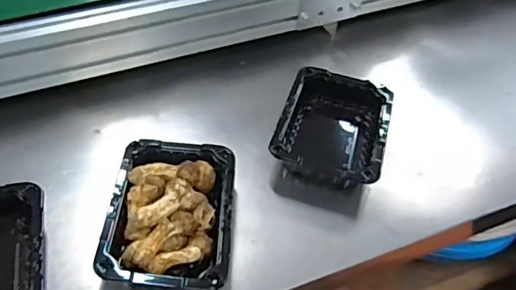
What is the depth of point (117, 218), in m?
0.537
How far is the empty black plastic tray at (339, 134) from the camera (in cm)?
66.2
